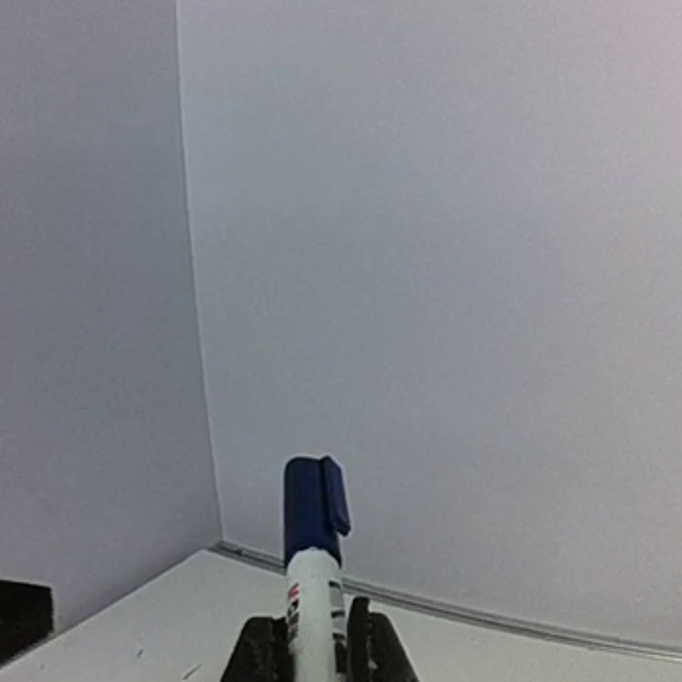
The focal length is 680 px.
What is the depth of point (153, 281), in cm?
75.9
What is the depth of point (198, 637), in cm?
61.6
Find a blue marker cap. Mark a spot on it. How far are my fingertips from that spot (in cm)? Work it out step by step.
Where the fingertips would meet: pixel (327, 648), depth ≈ 9.4 cm
Blue marker cap: pixel (316, 508), depth ≈ 12.8 cm
Forward = object depth - fingertip depth = 12.8 - 9.4 = 3.4 cm
Right of the fingertips ≈ -0.2 cm
Down from the fingertips ≈ -1.3 cm
Straight-line distance = √(forward² + right² + down²) = √(3.4² + (-0.2)² + (-1.3)²) = 3.6 cm
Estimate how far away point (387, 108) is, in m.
0.626
